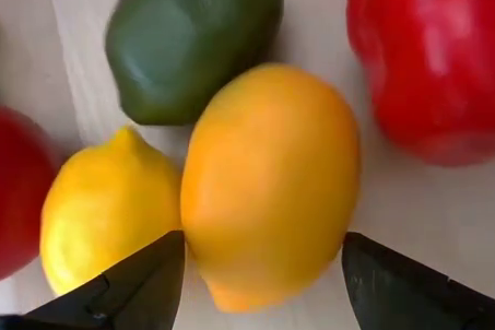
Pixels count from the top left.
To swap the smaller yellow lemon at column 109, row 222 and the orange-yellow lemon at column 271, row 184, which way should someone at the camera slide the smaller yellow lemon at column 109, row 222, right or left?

right

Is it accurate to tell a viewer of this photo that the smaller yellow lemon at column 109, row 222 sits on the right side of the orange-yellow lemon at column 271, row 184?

no

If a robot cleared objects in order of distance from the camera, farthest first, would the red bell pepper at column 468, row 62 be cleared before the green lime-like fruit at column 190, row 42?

no

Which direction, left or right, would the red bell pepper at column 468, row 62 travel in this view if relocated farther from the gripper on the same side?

right

